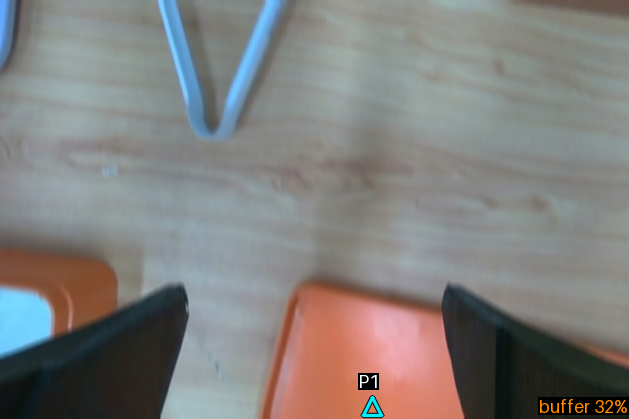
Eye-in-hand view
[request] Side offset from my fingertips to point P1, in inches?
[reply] right 1.3
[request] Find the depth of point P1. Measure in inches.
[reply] 11.3
